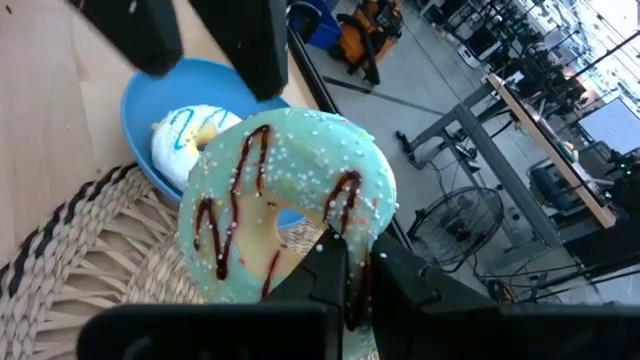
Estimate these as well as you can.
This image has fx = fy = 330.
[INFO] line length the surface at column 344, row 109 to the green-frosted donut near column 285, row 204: 244 centimetres.
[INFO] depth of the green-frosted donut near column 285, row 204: 10 centimetres.
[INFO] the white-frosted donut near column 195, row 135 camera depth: 26 centimetres.
